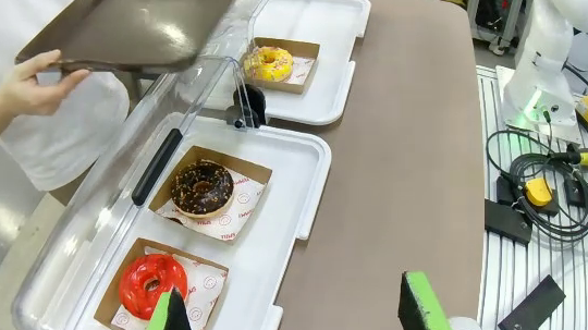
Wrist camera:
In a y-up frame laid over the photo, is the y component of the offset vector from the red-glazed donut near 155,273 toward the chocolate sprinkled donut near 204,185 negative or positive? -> positive
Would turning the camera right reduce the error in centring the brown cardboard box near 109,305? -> no
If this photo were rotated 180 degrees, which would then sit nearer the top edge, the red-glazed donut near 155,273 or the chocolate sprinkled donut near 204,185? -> the red-glazed donut
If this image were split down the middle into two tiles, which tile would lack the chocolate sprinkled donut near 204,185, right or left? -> right
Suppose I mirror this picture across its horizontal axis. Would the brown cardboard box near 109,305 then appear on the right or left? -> left
